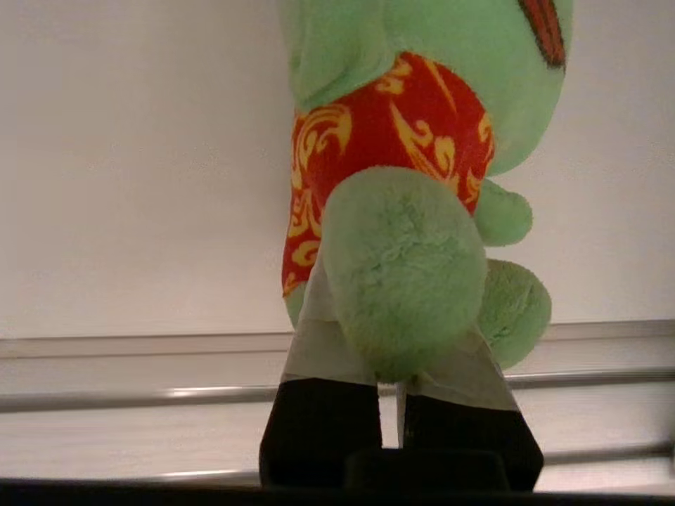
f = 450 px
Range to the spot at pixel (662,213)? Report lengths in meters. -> 0.276
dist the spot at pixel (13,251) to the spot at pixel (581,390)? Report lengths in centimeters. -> 31.8
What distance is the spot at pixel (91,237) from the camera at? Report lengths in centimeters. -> 23.7
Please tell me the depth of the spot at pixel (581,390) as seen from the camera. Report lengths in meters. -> 0.259
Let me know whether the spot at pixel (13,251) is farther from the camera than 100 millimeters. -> yes
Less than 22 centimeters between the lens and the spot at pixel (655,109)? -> no
